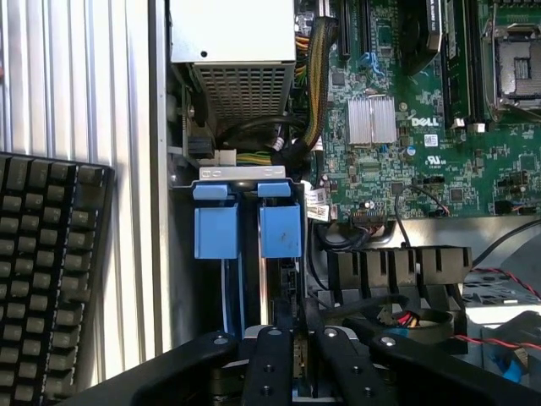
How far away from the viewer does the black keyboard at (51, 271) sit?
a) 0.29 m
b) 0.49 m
a

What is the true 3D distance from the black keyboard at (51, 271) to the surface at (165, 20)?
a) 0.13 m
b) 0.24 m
b

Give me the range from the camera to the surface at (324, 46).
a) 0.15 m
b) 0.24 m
b

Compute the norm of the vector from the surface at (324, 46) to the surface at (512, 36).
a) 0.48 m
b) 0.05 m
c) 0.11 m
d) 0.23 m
d

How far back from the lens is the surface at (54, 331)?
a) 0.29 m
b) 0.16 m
a

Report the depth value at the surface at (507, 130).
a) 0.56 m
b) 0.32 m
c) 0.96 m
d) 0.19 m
b

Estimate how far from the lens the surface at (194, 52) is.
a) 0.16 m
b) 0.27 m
a

